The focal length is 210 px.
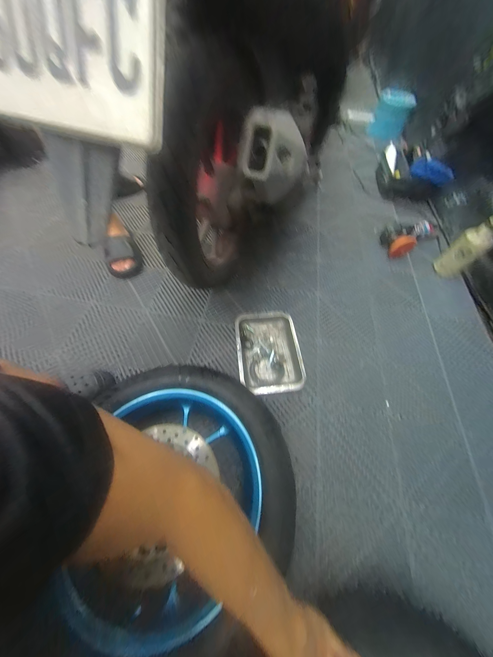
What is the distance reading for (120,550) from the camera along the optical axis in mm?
160

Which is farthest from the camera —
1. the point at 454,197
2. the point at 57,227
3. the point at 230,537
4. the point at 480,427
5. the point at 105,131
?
the point at 454,197

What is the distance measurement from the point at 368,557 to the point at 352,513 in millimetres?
68

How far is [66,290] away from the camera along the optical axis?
75.4 cm

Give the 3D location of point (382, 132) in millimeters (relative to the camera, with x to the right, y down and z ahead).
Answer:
(954, -1374, 1466)

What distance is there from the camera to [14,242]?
2.876ft

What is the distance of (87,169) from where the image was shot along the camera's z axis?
23.5cm

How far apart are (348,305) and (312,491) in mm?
595

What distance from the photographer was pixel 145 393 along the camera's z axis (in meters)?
0.48

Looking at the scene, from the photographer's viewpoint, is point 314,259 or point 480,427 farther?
point 314,259

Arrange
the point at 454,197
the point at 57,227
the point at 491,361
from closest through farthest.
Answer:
1. the point at 491,361
2. the point at 57,227
3. the point at 454,197

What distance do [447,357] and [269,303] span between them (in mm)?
613

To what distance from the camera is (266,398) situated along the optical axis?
0.59 metres

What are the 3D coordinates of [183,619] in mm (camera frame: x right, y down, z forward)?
(-98, 452, 325)

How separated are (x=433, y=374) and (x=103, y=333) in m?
1.06

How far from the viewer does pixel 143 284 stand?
77.2 centimetres

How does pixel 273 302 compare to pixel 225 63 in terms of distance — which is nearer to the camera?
pixel 225 63

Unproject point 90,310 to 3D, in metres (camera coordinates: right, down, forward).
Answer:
(-0.522, -0.062, 0.702)

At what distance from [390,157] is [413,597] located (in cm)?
165.3

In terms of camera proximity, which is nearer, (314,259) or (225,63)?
(225,63)

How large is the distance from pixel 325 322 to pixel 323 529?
546 mm

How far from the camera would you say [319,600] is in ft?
1.33

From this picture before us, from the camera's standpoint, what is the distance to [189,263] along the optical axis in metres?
0.48
